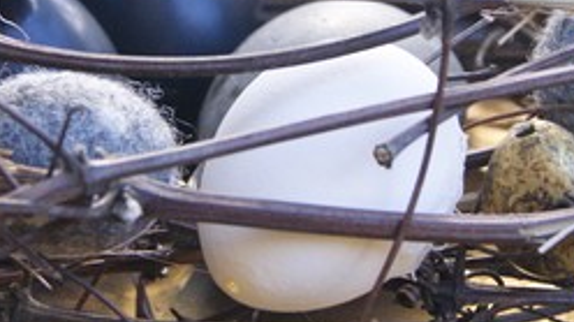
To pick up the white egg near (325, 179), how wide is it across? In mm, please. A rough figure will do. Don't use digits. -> Forty-seven millimetres
